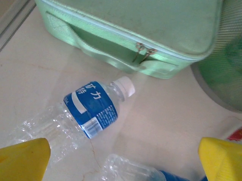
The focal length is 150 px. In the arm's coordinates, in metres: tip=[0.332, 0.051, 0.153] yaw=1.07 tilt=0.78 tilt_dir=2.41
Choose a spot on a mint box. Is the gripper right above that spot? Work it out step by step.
Mint box: pixel (151, 30)
Spot straight below the gripper: (103, 140)
Offset right in the image ≈ 0.046 m
Offset up in the image ≈ 0.129 m
Image right, in the arm's axes = (cos(yaw), sin(yaw)) = (cos(1.07), sin(1.07)) = (0.480, 0.877)
Image up, in the arm's axes = (-sin(yaw), cos(yaw)) = (-0.877, 0.480)
Move = offset right * image right + offset up * image up = 0.046 * (0.480, 0.877) + 0.129 * (-0.877, 0.480) = (-0.091, 0.102) m
New position = tip + move = (0.332, 0.051) + (-0.091, 0.102) = (0.241, 0.153) m
Distance to move = sqrt((-0.091)^2 + 0.102^2) = 0.137 m
Lined up (within 0.02 m)? 0.137 >= 0.02, so no
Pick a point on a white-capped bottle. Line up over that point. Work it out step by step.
White-capped bottle: pixel (91, 107)
Spot straight below the gripper: (103, 140)
Offset right in the image ≈ -0.022 m
Offset up in the image ≈ 0.037 m
Image right, in the arm's axes = (cos(yaw), sin(yaw)) = (cos(1.07), sin(1.07)) = (0.480, 0.877)
Image up, in the arm's axes = (-sin(yaw), cos(yaw)) = (-0.877, 0.480)
Move = offset right * image right + offset up * image up = -0.022 * (0.480, 0.877) + 0.037 * (-0.877, 0.480) = (-0.043, -0.002) m
New position = tip + move = (0.332, 0.051) + (-0.043, -0.002) = (0.289, 0.049) m
Distance to move = sqrt((-0.043)^2 + (-0.002)^2) = 0.043 m
Lined up to begin with (within 0.02 m)? 0.043 >= 0.02, so no
